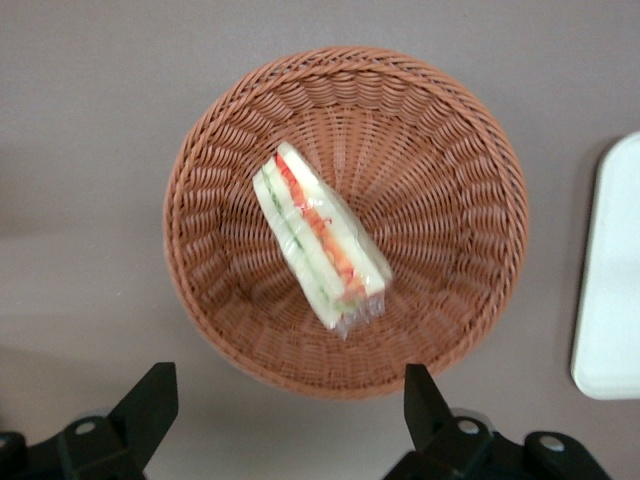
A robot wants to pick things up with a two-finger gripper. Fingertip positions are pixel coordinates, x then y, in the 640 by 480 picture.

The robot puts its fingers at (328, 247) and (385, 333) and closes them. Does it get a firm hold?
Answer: No

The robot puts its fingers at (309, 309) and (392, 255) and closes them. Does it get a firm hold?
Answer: Yes

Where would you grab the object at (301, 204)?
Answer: [[302, 299], [366, 225]]

